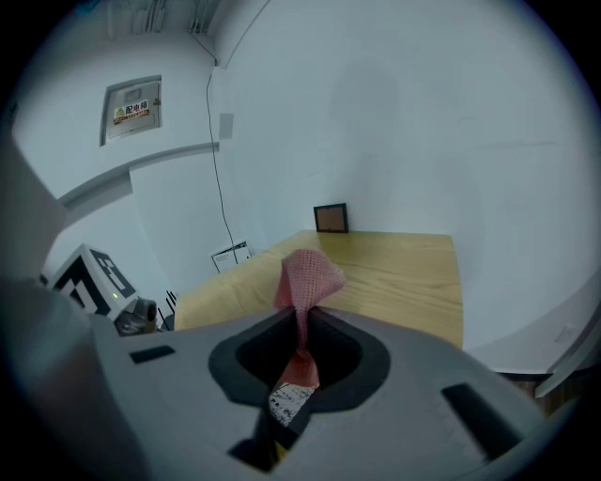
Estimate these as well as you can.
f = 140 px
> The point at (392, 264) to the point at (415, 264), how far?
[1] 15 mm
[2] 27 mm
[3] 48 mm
[3] 48 mm
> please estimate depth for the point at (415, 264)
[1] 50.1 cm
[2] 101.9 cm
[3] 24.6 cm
[3] 24.6 cm
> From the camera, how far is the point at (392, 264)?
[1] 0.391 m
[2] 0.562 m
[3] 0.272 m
[3] 0.272 m
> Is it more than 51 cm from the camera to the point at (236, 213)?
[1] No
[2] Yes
[2] Yes
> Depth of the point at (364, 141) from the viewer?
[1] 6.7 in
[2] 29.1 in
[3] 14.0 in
[3] 14.0 in
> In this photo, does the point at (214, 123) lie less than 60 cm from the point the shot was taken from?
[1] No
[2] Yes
[1] No
